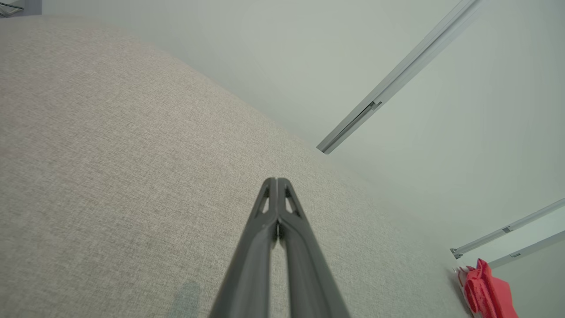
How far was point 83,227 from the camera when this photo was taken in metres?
0.15

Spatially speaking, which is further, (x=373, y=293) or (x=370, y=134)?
(x=370, y=134)

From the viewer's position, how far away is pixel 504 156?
2.698ft

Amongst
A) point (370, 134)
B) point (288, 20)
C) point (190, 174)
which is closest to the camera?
point (190, 174)

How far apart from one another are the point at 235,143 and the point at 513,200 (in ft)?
4.33

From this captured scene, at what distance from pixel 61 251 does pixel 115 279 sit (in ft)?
0.13

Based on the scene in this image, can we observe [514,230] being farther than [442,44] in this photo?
Yes

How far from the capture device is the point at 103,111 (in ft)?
0.70

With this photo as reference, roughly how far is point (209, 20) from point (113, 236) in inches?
25.41

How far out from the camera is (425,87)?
27.26 inches

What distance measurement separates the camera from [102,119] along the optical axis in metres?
0.21

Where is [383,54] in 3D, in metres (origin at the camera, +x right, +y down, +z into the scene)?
(0.301, -0.344, 0.637)

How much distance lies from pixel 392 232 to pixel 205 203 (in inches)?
14.70

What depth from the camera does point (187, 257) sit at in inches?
6.86

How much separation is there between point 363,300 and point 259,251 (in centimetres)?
25.7

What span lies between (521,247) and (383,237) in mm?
1211

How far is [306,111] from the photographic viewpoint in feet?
2.46

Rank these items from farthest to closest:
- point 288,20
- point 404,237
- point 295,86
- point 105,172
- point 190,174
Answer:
1. point 295,86
2. point 288,20
3. point 404,237
4. point 190,174
5. point 105,172

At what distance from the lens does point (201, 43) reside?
0.63 m

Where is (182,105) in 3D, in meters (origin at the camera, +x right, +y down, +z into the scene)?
(-0.140, -0.087, 0.296)

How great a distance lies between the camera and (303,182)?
344 mm

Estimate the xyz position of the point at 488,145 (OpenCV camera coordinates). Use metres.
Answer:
(0.788, -0.091, 0.798)

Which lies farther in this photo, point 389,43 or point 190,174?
point 389,43
